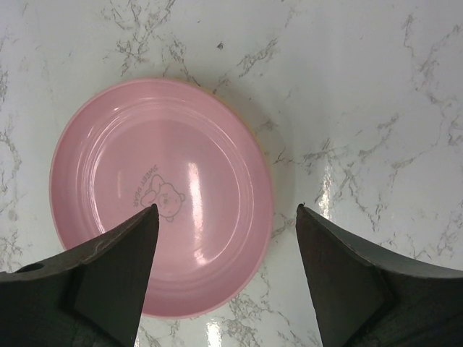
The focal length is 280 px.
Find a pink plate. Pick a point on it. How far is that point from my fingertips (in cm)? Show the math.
Where the fingertips would meet: at (226, 213), depth ≈ 14.9 cm
Pink plate: at (153, 140), depth ≈ 24.9 cm
Ahead = object depth - fingertip depth = 24.9 - 14.9 = 10.0 cm
Right of the fingertips ≈ -6.5 cm
Down from the fingertips ≈ -5.0 cm
Distance = √(ahead² + right² + down²) = √(10.0² + (-6.5)² + (-5.0)²) = 12.9 cm
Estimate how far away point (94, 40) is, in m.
0.26
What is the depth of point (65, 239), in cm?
25.4
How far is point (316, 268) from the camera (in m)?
0.12
